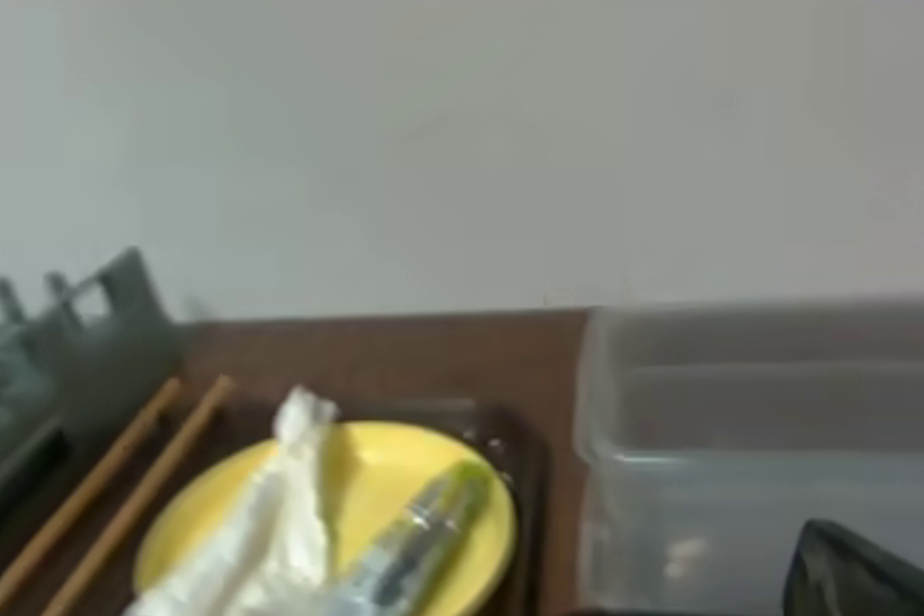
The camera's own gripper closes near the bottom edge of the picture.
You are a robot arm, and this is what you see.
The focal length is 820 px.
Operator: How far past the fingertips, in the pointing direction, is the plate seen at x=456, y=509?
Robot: approx. 23.9 cm
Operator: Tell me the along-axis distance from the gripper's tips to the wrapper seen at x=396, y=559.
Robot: approx. 20.5 cm
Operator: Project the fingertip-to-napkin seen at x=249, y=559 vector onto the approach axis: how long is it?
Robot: approx. 22.7 cm
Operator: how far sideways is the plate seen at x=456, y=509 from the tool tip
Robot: right 3.7 cm
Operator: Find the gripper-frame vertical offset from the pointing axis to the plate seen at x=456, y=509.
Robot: down 18.5 cm
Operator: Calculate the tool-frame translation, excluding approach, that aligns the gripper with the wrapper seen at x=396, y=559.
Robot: right 0.8 cm, down 18.5 cm
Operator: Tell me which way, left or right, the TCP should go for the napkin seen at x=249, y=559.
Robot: left
